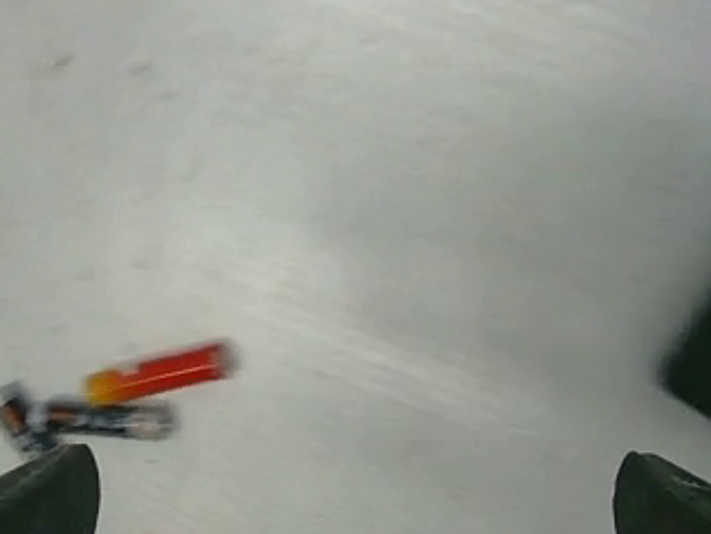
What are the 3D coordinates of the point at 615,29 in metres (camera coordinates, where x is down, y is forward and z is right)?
(-0.056, 0.211, 0.062)

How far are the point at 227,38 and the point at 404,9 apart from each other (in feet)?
0.16

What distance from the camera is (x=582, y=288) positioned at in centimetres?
22.3

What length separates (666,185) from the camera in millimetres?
214

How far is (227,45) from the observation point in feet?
0.77

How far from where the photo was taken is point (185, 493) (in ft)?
0.85

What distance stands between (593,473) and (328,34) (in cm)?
13.5

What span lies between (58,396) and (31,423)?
0.01 meters

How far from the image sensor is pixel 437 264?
0.757 ft

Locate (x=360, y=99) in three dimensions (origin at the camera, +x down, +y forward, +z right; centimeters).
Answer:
(-4.2, 22.8, 0.1)

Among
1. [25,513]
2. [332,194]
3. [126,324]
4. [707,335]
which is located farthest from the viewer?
[126,324]

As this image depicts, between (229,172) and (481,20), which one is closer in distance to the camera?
(481,20)

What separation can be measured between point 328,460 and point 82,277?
0.09 m

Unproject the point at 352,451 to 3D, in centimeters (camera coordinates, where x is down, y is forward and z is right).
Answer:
(5.3, 24.5, -0.1)

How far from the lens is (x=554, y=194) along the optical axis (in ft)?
0.72

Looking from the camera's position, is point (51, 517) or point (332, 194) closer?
point (51, 517)

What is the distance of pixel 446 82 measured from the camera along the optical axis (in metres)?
0.22

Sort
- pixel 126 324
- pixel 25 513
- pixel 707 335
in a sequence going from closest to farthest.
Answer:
pixel 25 513
pixel 707 335
pixel 126 324

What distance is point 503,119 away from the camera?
0.724 feet

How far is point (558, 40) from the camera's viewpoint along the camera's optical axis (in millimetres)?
215

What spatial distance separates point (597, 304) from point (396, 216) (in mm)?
57

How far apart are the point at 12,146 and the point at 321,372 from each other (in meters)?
0.11
